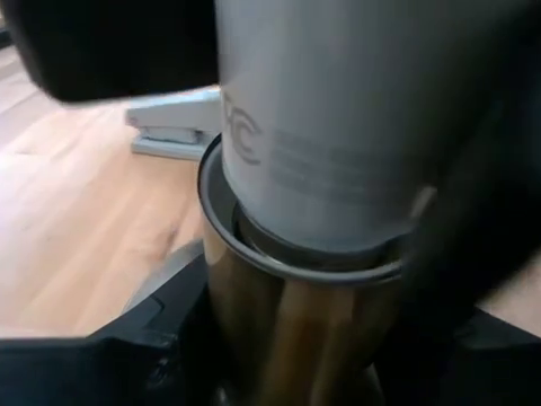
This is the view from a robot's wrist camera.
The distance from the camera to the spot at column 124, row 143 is 10 in.
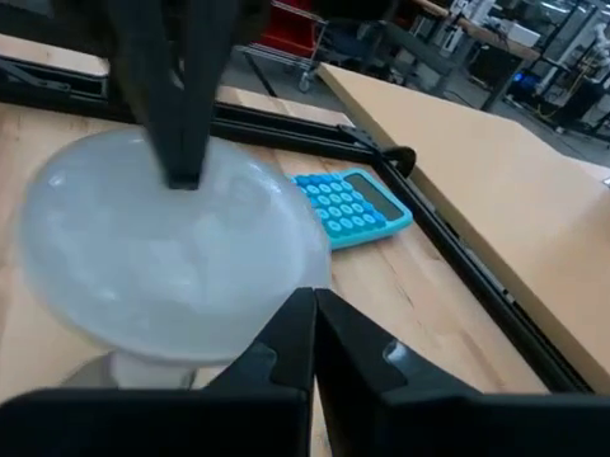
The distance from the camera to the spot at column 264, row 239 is 5 in.
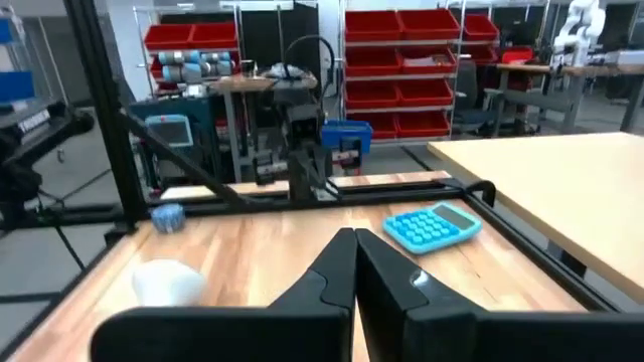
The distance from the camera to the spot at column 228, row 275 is 20 in.
